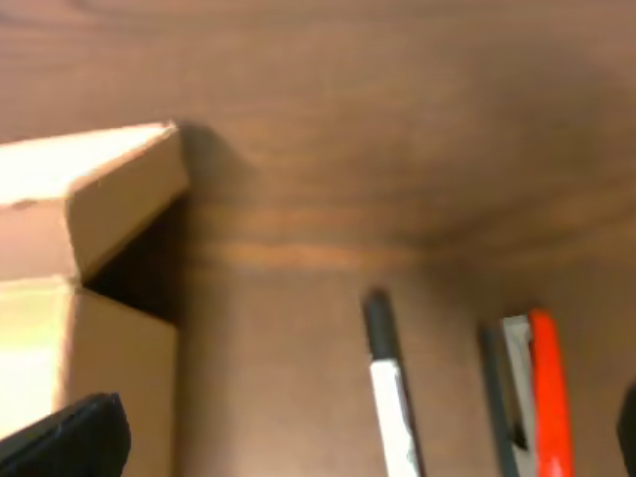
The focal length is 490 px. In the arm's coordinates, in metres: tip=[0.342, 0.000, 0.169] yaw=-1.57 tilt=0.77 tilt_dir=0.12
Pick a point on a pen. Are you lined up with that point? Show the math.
Pen: at (398, 438)
Spot straight below the gripper: (394, 422)
Error right in the image: about 0.002 m
Error up in the image: about -0.008 m
Image right, in the arm's axes = (cos(yaw), sin(yaw)) = (cos(-1.57), sin(-1.57)) = (0.001, -1.000)
Image up, in the arm's axes = (-sin(yaw), cos(yaw)) = (1.000, 0.001)
Move = error right * image right + error up * image up = 0.002 * (0.001, -1.000) + (-0.008) * (1.000, 0.001) = (-0.008, -0.002) m
Target = tip + move = (0.342, 0.000) + (-0.008, -0.002) = (0.334, -0.002) m
Length of the move = sqrt((-0.008)^2 + (-0.002)^2) = 0.008 m
Lined up (within 0.02 m)? 0.008 < 0.02, so yes
